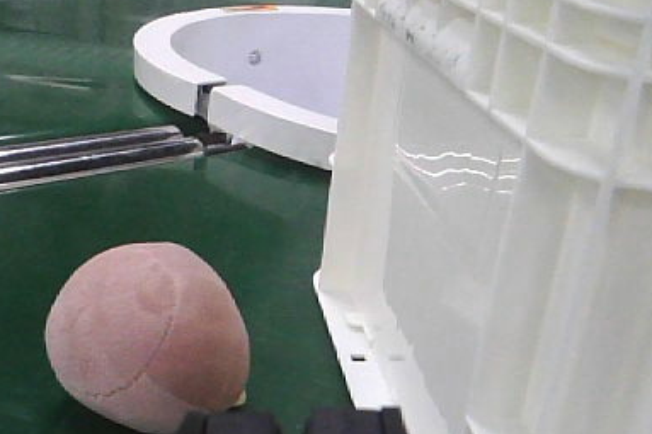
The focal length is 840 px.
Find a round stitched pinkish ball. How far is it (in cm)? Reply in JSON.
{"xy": [145, 327], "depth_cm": 33.0}
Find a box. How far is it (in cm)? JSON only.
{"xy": [588, 262], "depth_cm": 21.5}
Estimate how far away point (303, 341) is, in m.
0.44
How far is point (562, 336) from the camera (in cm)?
22.5
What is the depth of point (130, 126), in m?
0.75
